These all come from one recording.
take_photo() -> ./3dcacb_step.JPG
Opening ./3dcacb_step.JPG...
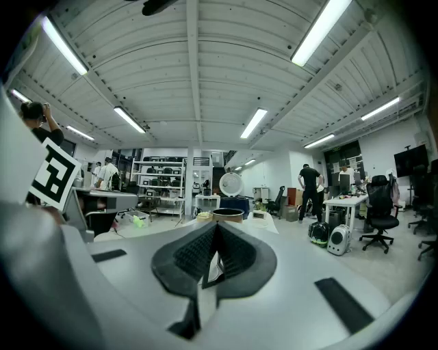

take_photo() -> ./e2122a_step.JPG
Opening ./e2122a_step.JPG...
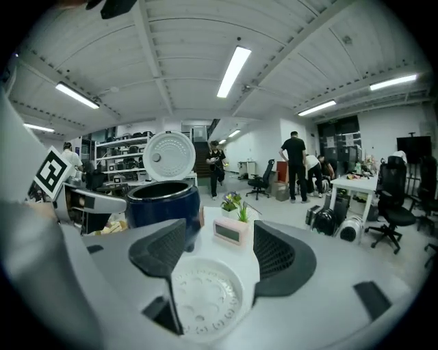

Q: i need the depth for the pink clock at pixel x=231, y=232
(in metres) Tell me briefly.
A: About 0.34 m from the camera.
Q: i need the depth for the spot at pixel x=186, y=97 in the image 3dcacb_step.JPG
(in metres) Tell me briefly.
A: Looks like 1.88 m.
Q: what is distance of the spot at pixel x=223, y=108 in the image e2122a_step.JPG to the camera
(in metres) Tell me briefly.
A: Somewhere near 3.12 m.
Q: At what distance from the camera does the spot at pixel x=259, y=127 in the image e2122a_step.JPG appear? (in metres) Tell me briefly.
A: Depth: 3.69 m.
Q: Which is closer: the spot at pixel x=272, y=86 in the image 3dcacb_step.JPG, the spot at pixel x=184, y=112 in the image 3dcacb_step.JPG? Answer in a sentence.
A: I'd say the spot at pixel x=272, y=86 in the image 3dcacb_step.JPG.
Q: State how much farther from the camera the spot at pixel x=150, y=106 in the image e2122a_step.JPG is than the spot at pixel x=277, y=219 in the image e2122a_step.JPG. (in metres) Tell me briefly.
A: Roughly 0.82 m.
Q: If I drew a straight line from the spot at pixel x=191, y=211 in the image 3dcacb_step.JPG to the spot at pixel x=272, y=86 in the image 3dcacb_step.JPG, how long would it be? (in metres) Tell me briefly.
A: Estimated: 4.43 m.
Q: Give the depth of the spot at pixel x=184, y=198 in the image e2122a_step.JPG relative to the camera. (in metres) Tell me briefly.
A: Estimated at 0.28 m.
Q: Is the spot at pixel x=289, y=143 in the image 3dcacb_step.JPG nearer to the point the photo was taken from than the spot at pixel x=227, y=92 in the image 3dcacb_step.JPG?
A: Nope
